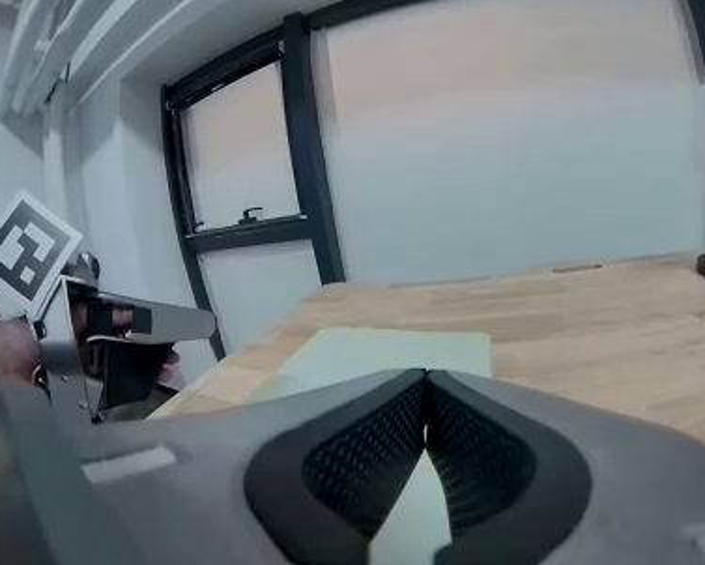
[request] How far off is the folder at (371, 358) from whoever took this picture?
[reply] Its depth is about 33 cm.
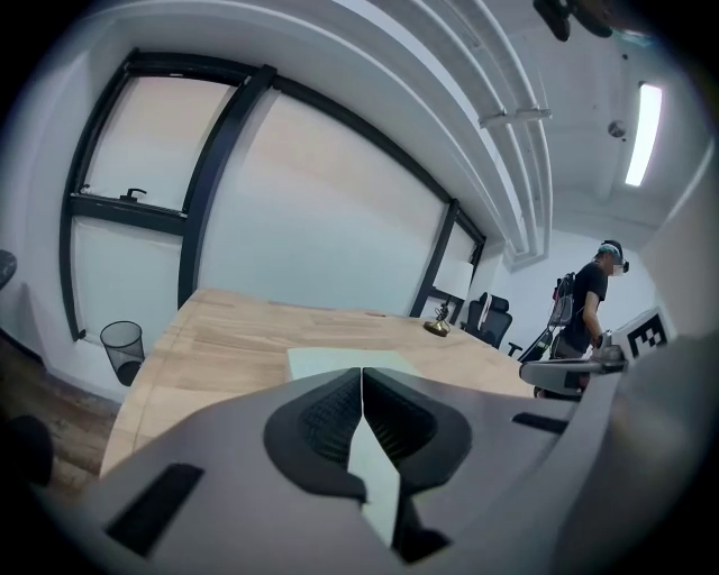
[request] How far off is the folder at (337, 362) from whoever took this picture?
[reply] Its depth is about 26 cm.
